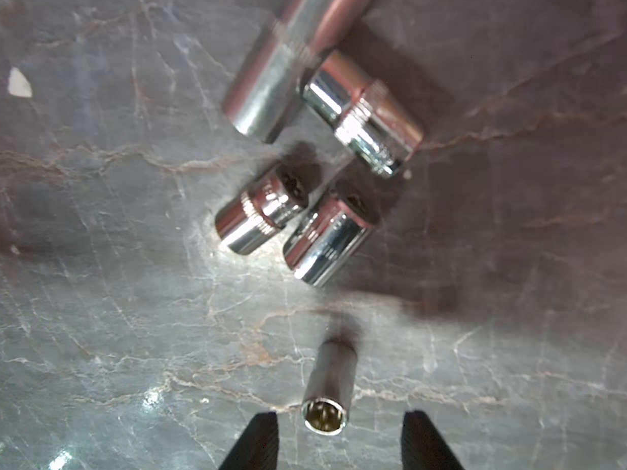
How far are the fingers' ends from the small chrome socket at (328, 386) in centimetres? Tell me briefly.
1.7 centimetres.
